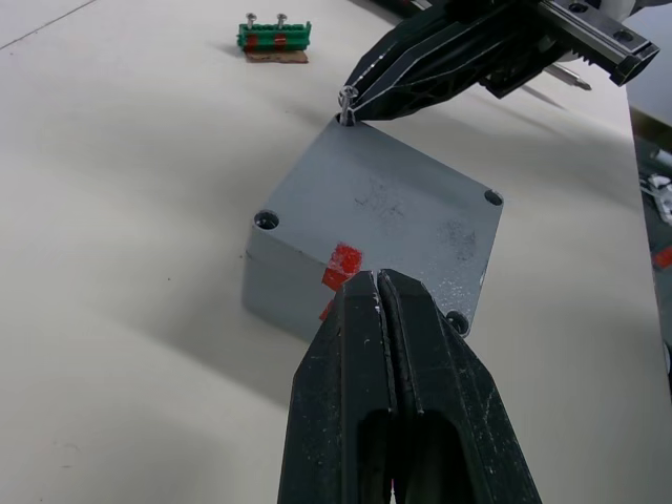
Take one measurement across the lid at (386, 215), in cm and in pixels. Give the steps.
True span ≈ 7.5 cm
Edge pixels: (293, 169), (486, 266)
Span in pixels = √((486 - 293)² + (266 - 169)²) = 216 px
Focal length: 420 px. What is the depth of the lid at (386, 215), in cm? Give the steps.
Distance from the camera = focal length · true span / span in pixels = 420 · 7.5 / 216 = 14.6 cm
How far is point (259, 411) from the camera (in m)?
0.14
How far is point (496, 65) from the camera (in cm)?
16.4
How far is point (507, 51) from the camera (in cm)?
16.1
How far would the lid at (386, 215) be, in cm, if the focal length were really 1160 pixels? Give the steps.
Distance from the camera = focal length · true span / span in pixels = 1160 · 7.5 / 216 = 40.3 cm
